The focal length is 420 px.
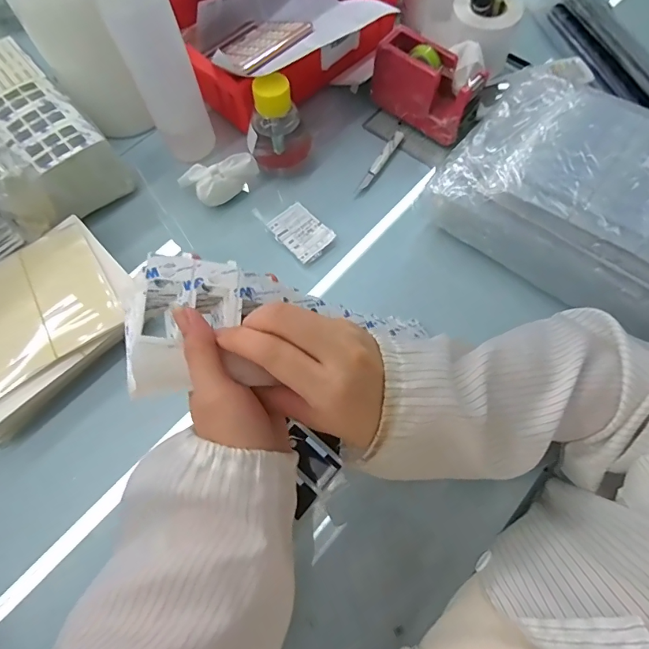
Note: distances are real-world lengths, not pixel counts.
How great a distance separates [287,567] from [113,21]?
1.562 ft

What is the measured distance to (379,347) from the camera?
0.264m

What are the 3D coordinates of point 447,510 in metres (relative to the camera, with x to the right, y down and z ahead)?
(0.130, 0.197, 0.447)

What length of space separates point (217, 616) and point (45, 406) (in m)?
0.311

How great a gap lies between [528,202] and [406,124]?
227mm

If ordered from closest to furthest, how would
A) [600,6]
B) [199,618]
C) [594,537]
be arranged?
[199,618]
[594,537]
[600,6]

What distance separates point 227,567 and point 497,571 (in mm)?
180

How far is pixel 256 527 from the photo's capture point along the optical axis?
22.4cm

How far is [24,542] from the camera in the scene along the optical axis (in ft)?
1.461

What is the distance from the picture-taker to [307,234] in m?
0.488

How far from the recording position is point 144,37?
1.301ft

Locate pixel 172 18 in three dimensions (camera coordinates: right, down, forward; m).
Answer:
(-0.147, -0.295, 0.407)

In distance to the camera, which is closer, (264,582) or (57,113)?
(264,582)

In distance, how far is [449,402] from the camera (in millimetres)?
252

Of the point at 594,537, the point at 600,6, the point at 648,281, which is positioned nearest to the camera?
the point at 594,537

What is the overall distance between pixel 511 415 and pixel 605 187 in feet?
0.812

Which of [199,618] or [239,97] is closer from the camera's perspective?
[199,618]

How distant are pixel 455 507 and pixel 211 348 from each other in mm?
340

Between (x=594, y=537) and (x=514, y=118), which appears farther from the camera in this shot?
(x=514, y=118)

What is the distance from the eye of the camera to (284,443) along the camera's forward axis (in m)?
0.273

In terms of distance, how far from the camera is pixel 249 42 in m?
0.523

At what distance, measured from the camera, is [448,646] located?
0.902ft

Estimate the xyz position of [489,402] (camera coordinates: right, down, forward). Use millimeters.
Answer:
(106, 50, 272)
